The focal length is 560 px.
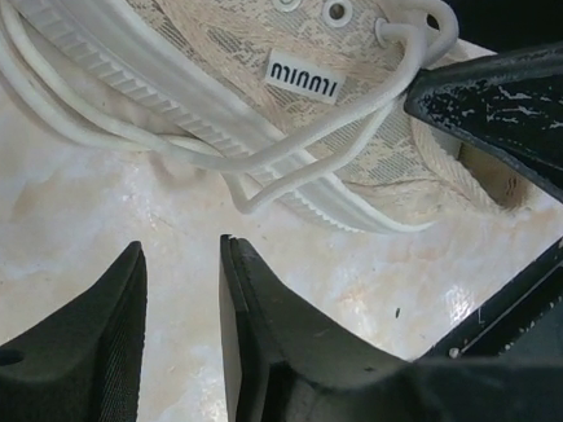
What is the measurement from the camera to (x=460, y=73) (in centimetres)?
15.2

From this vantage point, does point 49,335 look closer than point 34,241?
Yes

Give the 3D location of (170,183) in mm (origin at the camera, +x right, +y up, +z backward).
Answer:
(-44, 11, -216)

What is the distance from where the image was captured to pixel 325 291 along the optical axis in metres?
0.283

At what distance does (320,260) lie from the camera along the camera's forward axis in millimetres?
278

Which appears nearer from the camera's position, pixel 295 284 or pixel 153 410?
pixel 153 410

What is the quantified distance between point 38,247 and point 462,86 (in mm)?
143

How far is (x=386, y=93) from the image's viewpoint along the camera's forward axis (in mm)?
164

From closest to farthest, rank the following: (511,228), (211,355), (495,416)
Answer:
(495,416), (211,355), (511,228)

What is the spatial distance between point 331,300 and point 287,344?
207 millimetres

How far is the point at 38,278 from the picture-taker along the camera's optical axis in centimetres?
18.8

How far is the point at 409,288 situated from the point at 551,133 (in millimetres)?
181

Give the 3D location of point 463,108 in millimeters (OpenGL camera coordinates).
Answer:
(48, 28, -158)

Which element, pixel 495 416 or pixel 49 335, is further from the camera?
pixel 49 335

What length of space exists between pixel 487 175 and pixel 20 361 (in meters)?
0.180

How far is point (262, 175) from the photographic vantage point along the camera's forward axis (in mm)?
194

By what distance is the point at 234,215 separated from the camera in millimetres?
240

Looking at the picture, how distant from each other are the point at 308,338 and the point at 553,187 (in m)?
0.102

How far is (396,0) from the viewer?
174 millimetres

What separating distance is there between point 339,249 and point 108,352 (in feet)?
0.707

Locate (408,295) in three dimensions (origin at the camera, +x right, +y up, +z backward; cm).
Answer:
(6.8, -4.6, -32.6)

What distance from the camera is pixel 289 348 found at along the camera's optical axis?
0.083m

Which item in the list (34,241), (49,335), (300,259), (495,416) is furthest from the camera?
(300,259)
